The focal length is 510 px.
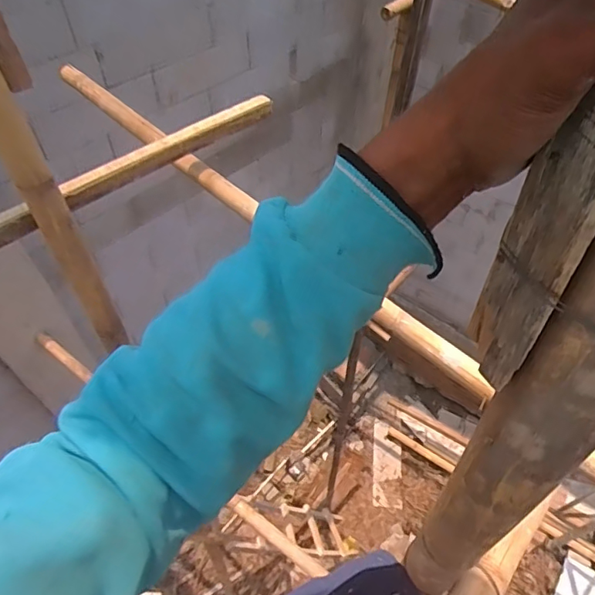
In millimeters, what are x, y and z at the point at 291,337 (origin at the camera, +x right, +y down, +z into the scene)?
(-2, 20, 249)

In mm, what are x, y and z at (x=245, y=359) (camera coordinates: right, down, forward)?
(-24, 30, 249)

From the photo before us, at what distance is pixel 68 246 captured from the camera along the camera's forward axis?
1.137 m

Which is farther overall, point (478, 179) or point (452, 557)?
point (452, 557)

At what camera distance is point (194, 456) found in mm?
268

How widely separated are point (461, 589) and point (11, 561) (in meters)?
0.629

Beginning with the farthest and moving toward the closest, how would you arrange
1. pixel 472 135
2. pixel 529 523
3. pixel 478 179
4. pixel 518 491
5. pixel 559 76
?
pixel 529 523
pixel 518 491
pixel 478 179
pixel 472 135
pixel 559 76

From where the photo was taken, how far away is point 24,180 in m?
0.982

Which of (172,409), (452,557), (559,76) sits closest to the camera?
(559,76)

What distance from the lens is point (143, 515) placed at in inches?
10.34

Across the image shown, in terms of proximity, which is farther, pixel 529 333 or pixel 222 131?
pixel 222 131

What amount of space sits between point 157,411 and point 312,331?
8.5 centimetres

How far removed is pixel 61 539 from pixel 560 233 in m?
0.252

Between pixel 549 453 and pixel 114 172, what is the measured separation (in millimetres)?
1090

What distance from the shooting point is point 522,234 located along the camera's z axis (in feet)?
0.796

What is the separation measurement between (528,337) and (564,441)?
0.284ft

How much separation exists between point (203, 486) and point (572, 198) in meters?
0.230

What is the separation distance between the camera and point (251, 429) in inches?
10.64

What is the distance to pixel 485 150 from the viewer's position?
20.2 centimetres

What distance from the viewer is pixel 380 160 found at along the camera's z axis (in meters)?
0.221

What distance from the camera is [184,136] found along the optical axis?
4.063 ft

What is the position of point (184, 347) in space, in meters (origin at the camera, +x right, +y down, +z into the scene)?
(-0.053, 0.024, 0.253)
